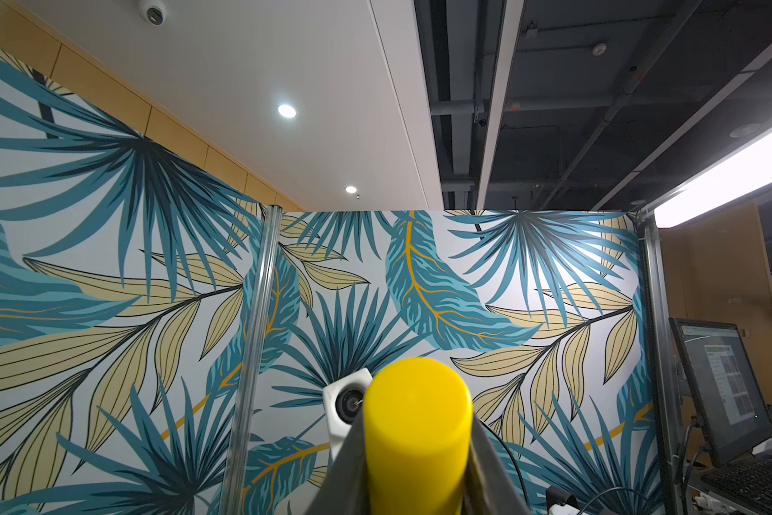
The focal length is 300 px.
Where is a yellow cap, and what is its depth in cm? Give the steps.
Pixel: (416, 407)
Edge pixels: (364, 436), (470, 436)
Size in the image = 470 - 364 = 106 px
True size ≈ 2.3 cm
Distance = focal length * true size / size in the image = 300 * 2.3 / 106 = 6.5 cm
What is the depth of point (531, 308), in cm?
75.5
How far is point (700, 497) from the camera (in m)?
0.649
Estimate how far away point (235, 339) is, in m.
0.787
